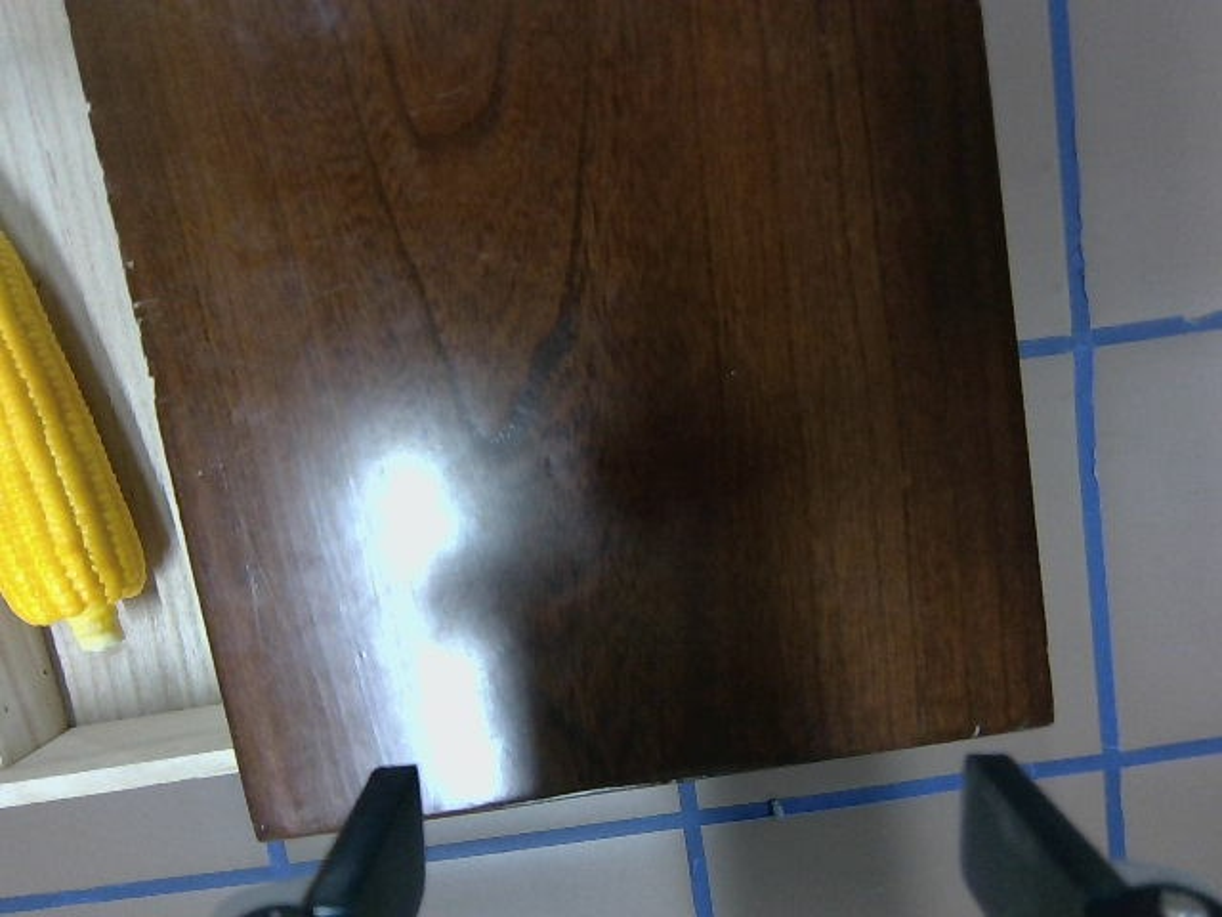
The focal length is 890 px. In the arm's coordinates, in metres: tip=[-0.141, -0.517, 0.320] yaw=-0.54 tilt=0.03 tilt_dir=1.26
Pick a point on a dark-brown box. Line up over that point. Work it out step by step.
Dark-brown box: at (575, 383)
Where the gripper would land: (661, 614)
Error right in the picture ≈ -0.025 m
Error up in the picture ≈ 0.073 m
Picture right, in the arm's axes = (cos(yaw), sin(yaw)) = (cos(-0.54), sin(-0.54)) = (0.858, -0.514)
Picture up, in the arm's axes = (-sin(yaw), cos(yaw)) = (0.514, 0.858)
Move = error right * picture right + error up * picture up = -0.025 * (0.858, -0.514) + 0.073 * (0.514, 0.858) = (0.016, 0.075) m
New position = tip + move = (-0.141, -0.517) + (0.016, 0.075) = (-0.125, -0.442) m
Length of the move = sqrt(0.016^2 + 0.075^2) = 0.077 m
Lined up already (within 0.02 m)? 0.077 >= 0.02, so no
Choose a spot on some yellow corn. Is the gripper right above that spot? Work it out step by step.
Yellow corn: at (58, 480)
Where the gripper would land: (661, 614)
Error right in the picture ≈ -0.282 m
Error up in the picture ≈ 0.034 m
Picture right, in the arm's axes = (cos(yaw), sin(yaw)) = (cos(-0.54), sin(-0.54)) = (0.858, -0.514)
Picture up, in the arm's axes = (-sin(yaw), cos(yaw)) = (0.514, 0.858)
Move = error right * picture right + error up * picture up = -0.282 * (0.858, -0.514) + 0.034 * (0.514, 0.858) = (-0.224, 0.174) m
New position = tip + move = (-0.141, -0.517) + (-0.224, 0.174) = (-0.365, -0.343) m
Length of the move = sqrt((-0.224)^2 + 0.174^2) = 0.284 m
Lined up (within 0.02 m)? 0.284 >= 0.02, so no
